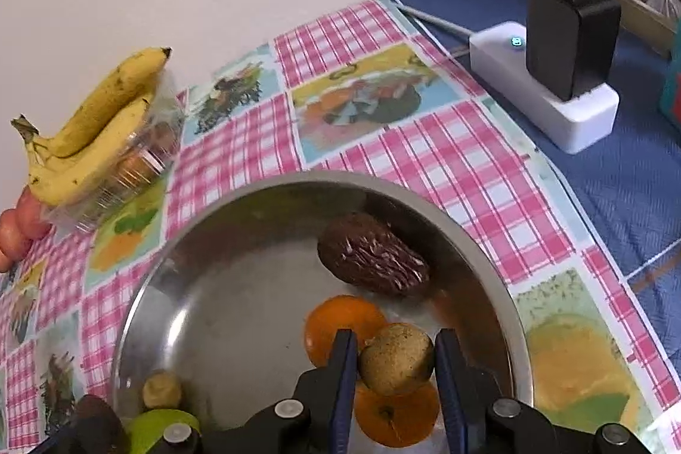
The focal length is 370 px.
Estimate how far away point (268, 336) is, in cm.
19.6
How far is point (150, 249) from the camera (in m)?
0.24
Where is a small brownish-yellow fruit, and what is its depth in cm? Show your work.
Location: (397, 358)
Endpoints: (360, 359), (431, 359)
Apparent size = 431 - 360 = 71 px
Physical size ~ 2.2 cm
Distance = focal length * physical size / apparent size = 370 * 2.2 / 71 = 11.5 cm
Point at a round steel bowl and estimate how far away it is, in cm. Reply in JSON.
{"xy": [203, 266], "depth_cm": 21.1}
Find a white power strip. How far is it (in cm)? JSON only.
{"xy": [543, 93], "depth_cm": 19.9}
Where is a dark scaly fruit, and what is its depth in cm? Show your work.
Location: (373, 263)
Endpoints: (356, 286), (397, 236)
Apparent size = sqrt((397 - 356)**2 + (286 - 236)**2) = 65 px
Physical size ~ 3.0 cm
Distance = focal length * physical size / apparent size = 370 * 3.0 / 65 = 17.1 cm
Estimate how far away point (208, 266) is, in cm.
21.2
